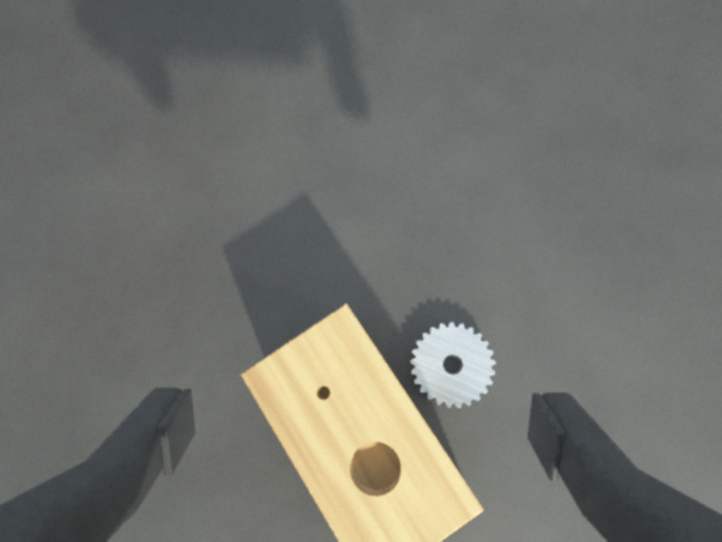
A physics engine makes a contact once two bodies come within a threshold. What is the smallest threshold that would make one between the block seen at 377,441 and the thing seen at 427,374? ~0.6 centimetres
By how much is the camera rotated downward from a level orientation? ~77 degrees
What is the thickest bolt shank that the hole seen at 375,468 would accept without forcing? ~1.7 centimetres
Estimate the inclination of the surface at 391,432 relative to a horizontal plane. ~0 degrees
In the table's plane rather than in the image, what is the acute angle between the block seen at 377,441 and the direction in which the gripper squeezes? ~56 degrees
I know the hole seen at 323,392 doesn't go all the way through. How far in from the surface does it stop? ~0.7 centimetres
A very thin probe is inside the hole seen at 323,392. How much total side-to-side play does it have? ~0.5 centimetres
